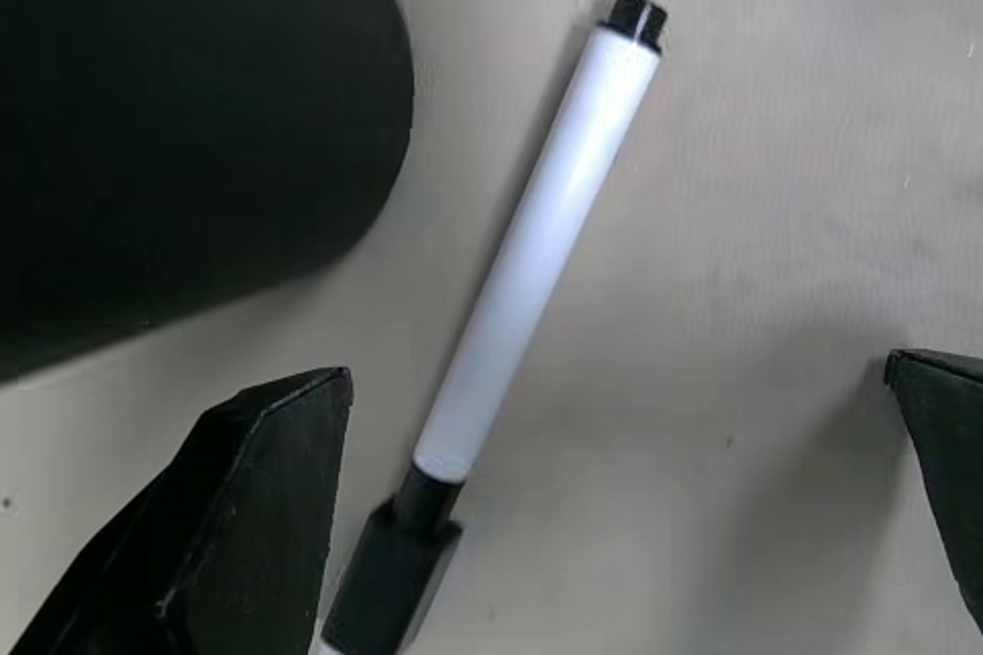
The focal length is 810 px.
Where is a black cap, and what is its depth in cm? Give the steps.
Pixel: (390, 590)
Endpoints: (346, 567), (430, 605)
Apparent size = √((430 − 346)² + (605 − 567)²) = 92 px
Actual size ≈ 1.4 cm
Depth = focal length × actual size / apparent size = 810 × 1.4 / 92 = 12.3 cm
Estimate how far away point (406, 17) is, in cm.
11.2
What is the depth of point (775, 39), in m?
0.101
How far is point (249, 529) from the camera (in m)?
0.070
